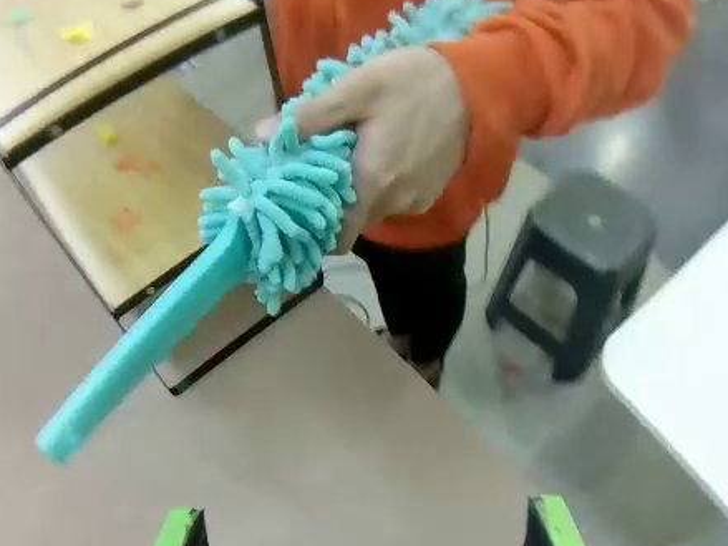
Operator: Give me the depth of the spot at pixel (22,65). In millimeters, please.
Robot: 382mm
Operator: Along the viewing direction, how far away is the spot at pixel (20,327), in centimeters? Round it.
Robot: 66cm
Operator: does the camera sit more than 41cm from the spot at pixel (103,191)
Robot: Yes
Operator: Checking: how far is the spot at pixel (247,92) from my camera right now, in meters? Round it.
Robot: 2.21m
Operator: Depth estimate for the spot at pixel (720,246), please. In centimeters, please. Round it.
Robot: 67cm
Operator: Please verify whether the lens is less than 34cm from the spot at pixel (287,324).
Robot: No
